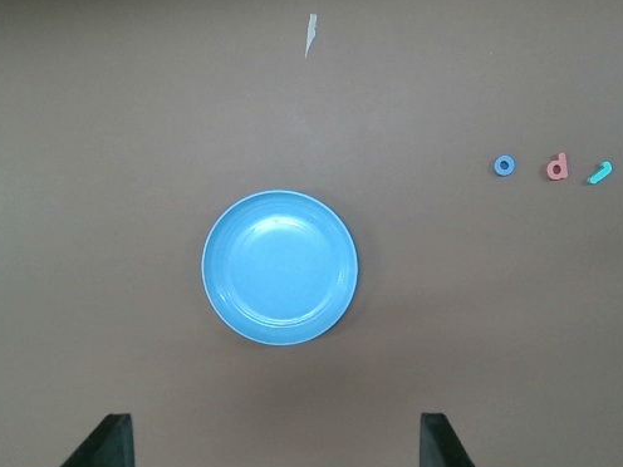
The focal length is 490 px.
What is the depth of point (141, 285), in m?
0.644
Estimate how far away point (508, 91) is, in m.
0.609
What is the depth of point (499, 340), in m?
0.633
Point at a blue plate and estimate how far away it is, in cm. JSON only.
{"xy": [280, 266], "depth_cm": 63.0}
